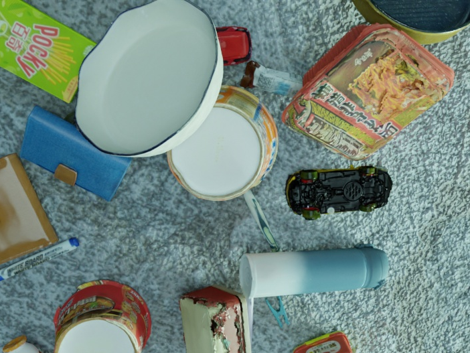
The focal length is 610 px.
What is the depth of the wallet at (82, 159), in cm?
79.0
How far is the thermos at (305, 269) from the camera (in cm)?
89.4
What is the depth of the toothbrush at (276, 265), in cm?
90.7
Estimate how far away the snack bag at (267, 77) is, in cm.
83.9
